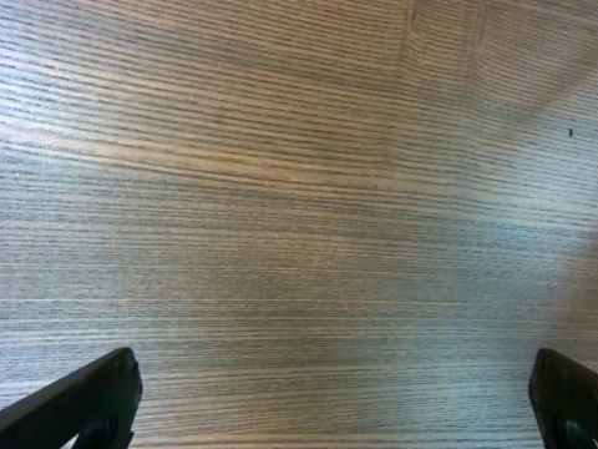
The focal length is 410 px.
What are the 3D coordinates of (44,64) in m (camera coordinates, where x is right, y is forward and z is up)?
(-0.094, 0.159, 0.059)

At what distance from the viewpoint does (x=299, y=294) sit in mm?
191

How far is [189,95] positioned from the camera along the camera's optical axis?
0.554ft

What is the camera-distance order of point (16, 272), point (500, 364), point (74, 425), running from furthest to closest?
point (500, 364) → point (16, 272) → point (74, 425)

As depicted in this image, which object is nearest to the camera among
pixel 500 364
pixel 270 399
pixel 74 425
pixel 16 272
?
pixel 74 425

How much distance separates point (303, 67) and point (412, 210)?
0.083m

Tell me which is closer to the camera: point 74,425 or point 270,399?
point 74,425

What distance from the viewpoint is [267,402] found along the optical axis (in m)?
0.197

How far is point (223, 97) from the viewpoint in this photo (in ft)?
0.561

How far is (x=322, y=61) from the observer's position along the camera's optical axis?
175 mm

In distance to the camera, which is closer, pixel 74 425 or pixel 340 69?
pixel 74 425

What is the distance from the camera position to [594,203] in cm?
21.3

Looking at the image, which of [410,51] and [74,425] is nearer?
[74,425]

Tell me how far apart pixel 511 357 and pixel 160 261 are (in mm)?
194

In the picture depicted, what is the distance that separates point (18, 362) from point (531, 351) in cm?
25.3

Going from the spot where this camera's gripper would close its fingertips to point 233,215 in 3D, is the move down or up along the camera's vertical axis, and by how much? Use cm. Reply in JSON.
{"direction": "up", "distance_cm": 3.8}

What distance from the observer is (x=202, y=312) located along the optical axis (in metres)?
0.184

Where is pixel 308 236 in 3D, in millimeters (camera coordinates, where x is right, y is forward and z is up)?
(5, 187, -5)

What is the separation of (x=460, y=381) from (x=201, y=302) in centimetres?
14.6

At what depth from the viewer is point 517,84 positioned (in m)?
0.192

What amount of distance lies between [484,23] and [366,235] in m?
0.116

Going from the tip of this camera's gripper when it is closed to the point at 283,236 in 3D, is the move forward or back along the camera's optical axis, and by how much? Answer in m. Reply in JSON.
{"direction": "forward", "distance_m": 0.090}

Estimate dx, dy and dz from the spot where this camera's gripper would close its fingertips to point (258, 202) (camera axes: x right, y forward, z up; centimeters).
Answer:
(-2.6, 8.6, 4.3)

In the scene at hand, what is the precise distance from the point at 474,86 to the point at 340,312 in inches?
5.02

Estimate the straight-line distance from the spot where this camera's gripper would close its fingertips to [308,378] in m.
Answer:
0.112

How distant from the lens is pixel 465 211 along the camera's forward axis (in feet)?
0.652

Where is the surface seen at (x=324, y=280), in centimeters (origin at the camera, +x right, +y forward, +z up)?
(1.2, 19.2, -2.6)
